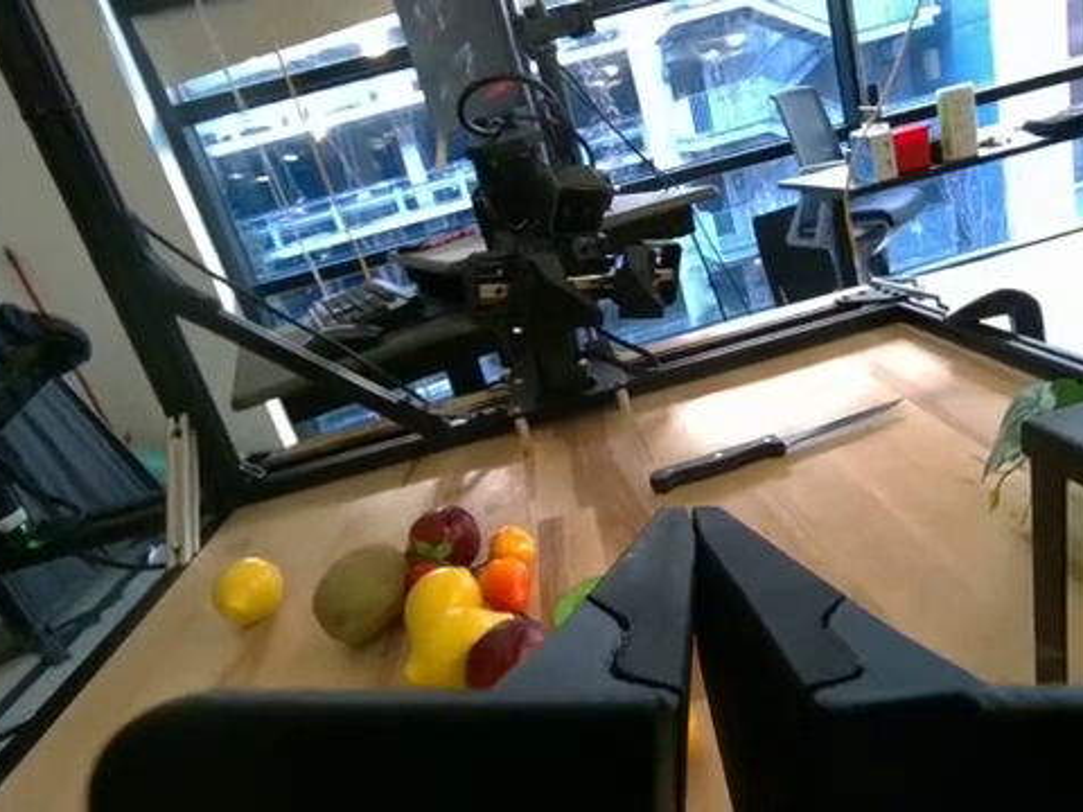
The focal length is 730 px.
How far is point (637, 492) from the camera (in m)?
0.559
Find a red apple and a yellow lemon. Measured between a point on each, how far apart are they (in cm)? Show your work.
Red apple: at (443, 531), depth ~ 48.8 cm
Yellow lemon: at (251, 585), depth ~ 49.9 cm
Offset across the image ~ 14.1 cm
Depth offset = 49.9 - 48.8 = 1.1 cm
Total distance = sqrt(offset across the image**2 + depth offset**2) = sqrt(14.1**2 + 1.1**2) = 14.1 cm
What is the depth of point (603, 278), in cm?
59.0
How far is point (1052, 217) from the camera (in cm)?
371.1
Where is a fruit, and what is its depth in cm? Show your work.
Position in the image: (362, 583)
Edge pixels: (325, 629), (400, 554)
Size in the image = sqrt((400 - 325)**2 + (629 - 554)**2) = 106 px
True size ~ 6.2 cm
Distance = focal length * true size / size in the image = 730 * 6.2 / 106 = 42.7 cm
